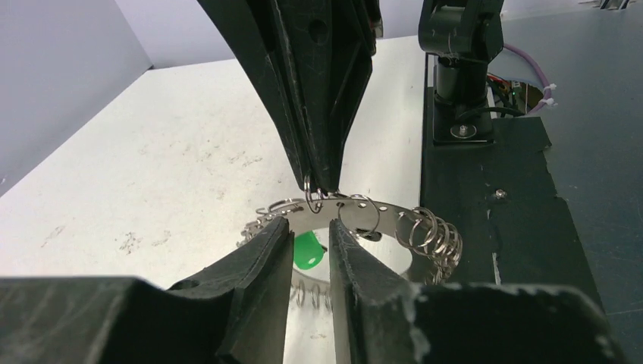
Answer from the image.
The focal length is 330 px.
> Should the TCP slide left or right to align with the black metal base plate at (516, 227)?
right
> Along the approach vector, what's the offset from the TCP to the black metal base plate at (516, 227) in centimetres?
around 8.5 centimetres
